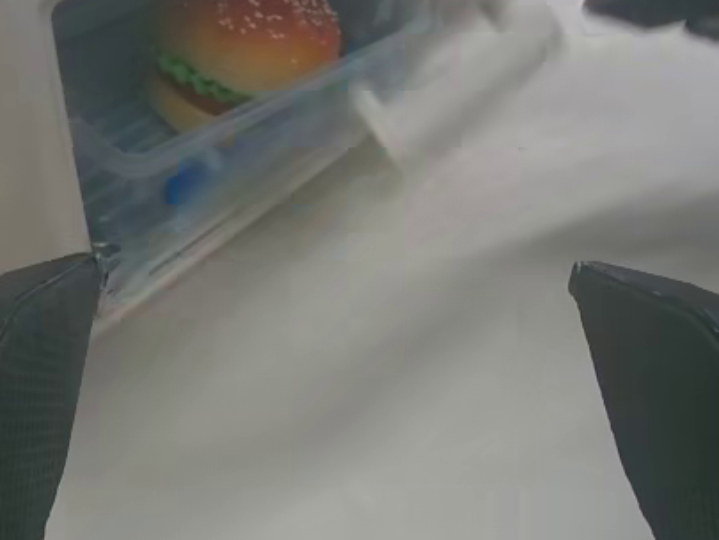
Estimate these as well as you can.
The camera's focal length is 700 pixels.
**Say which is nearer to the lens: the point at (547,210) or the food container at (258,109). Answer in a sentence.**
Weighing the point at (547,210) against the food container at (258,109) for camera distance, the nearer is the food container at (258,109).

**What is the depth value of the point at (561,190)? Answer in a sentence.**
The distance from the camera to the point at (561,190) is 0.408 m.

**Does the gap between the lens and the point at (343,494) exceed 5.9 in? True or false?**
true

